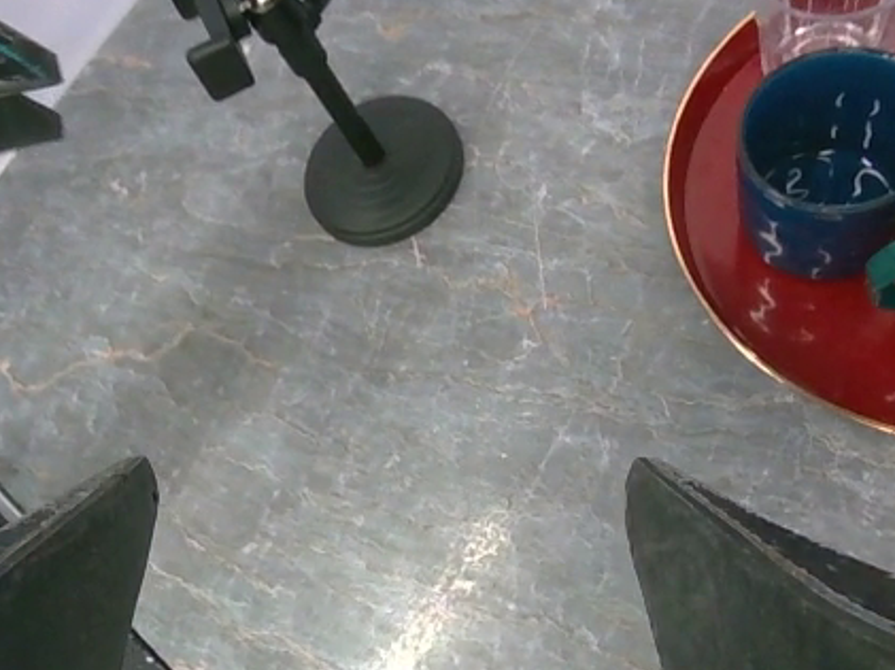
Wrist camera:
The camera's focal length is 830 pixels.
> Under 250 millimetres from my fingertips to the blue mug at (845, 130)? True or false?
false
